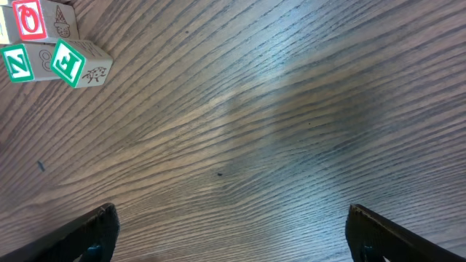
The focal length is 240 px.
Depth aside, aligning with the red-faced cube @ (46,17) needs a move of 147 mm to the left and 75 mm up.
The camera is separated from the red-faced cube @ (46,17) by 185 mm.
